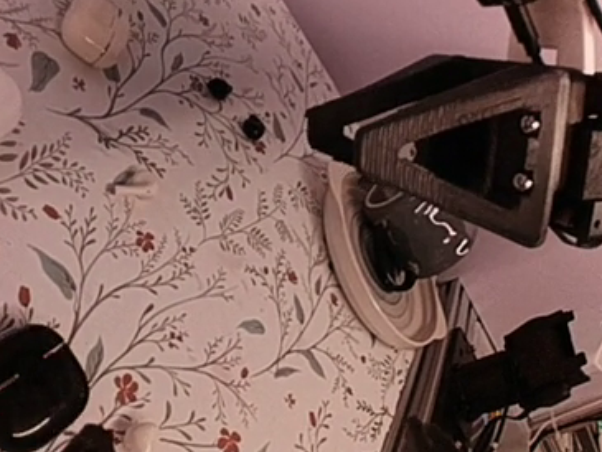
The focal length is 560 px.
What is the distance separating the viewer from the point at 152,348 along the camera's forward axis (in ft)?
0.920

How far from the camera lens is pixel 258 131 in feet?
1.484

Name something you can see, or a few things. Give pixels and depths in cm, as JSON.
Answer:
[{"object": "white earbud", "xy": [136, 439], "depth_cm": 23.9}]

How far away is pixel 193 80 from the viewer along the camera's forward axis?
0.418 metres

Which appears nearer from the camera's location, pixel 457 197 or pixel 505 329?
pixel 457 197

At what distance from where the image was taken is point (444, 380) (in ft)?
1.894

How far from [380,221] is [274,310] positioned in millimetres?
182

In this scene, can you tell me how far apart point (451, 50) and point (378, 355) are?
398mm

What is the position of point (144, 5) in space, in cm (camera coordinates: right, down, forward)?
(-12.1, -17.1, 40.2)

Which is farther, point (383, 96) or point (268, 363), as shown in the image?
point (268, 363)

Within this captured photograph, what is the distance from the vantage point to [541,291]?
2.480 feet

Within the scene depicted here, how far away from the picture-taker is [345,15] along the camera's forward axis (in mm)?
699

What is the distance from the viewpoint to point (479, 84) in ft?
0.602

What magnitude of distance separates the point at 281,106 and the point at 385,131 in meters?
0.362

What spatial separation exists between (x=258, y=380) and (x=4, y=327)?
0.556 ft

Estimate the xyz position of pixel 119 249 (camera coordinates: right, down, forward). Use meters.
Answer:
(-0.096, 0.014, 0.289)

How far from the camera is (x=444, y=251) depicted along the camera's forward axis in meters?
0.521

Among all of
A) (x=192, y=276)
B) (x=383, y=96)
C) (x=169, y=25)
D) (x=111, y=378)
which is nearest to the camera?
(x=383, y=96)
